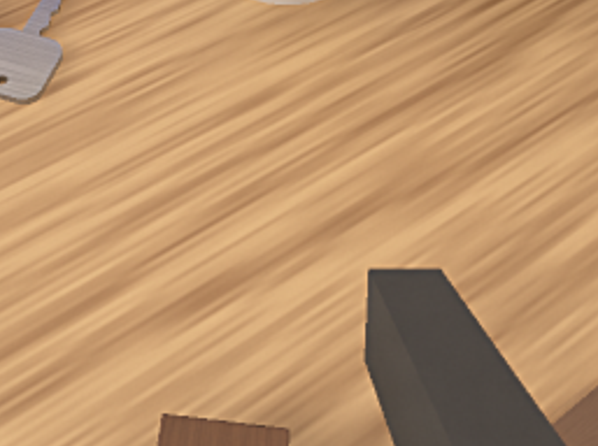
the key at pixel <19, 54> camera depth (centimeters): 25.2
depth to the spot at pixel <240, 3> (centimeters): 27.9
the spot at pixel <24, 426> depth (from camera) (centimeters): 19.8
